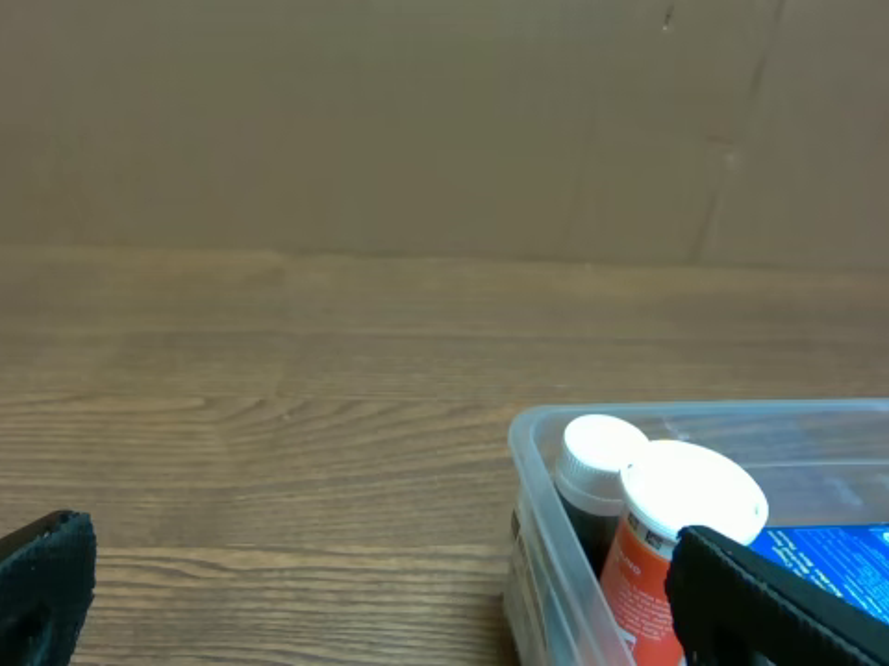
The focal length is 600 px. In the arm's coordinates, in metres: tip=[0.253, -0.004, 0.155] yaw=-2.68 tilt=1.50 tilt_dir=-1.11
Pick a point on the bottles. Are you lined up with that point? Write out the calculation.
Bottles: pixel (689, 498)
Where the gripper would land if lowered straight down: below the image
Error right in the image ≈ 0.079 m
Error up in the image ≈ 0.042 m
Image right, in the arm's axes = (cos(yaw), sin(yaw)) = (cos(-2.68), sin(-2.68)) = (-0.895, -0.445)
Image up, in the arm's axes = (-sin(yaw), cos(yaw)) = (0.445, -0.895)
Move = error right × image right + error up × image up = 0.079 × (-0.895, -0.445) + 0.042 × (0.445, -0.895) = (-0.052, -0.073) m
Target = tip + move = (0.253, -0.004) + (-0.052, -0.073) = (0.201, -0.077) m
Length of the move = √((-0.052)² + (-0.073)²) = 0.090 m
Lined up (within 0.02 m)? 0.090 ≥ 0.02, so no
